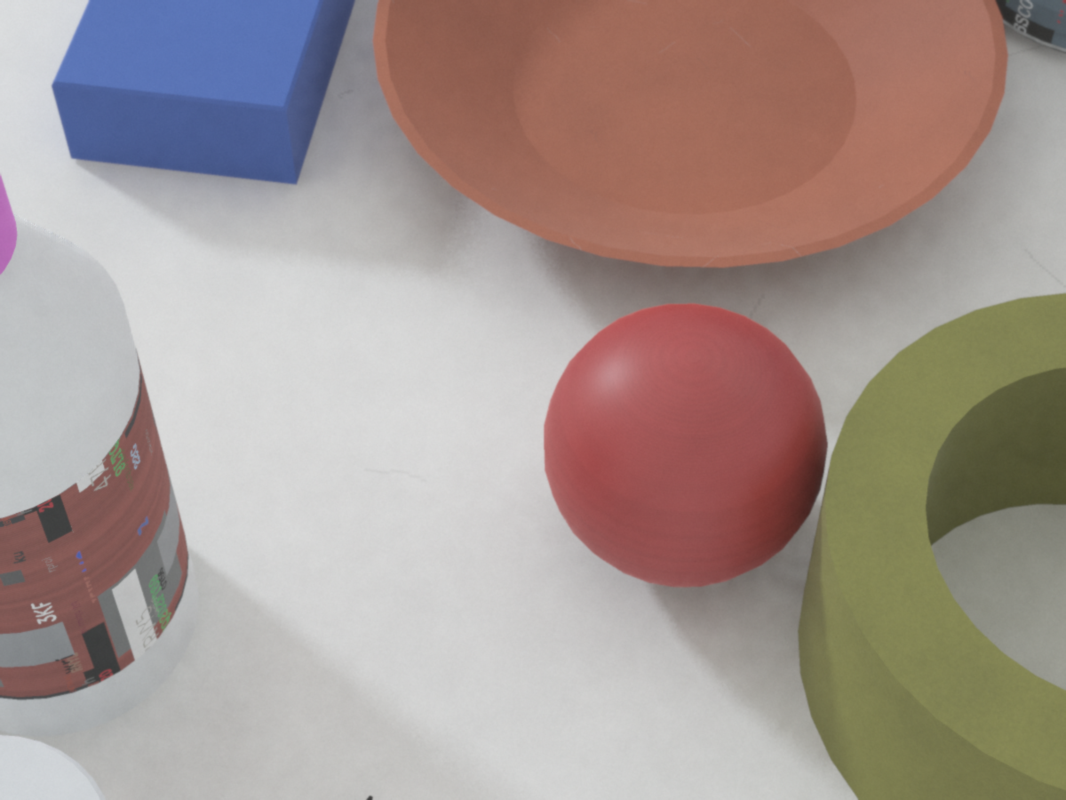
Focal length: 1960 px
<question>Teleop here, how wide is the ball so I can set the jaws?</question>
<answer>5.5 cm</answer>
<question>what is distance of the ball to the camera</question>
<answer>36.4 cm</answer>
